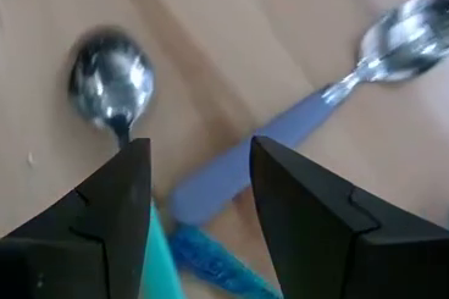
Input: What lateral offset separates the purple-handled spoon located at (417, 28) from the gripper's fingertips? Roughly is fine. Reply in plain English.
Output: For the purple-handled spoon located at (417, 28): 119 mm right.
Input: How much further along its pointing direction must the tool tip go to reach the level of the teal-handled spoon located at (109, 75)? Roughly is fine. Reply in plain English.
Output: 85 mm or so.
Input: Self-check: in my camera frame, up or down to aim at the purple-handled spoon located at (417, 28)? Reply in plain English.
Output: Direction: up.
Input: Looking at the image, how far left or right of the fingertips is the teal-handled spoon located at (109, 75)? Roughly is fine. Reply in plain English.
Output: Estimate: 40 mm left.
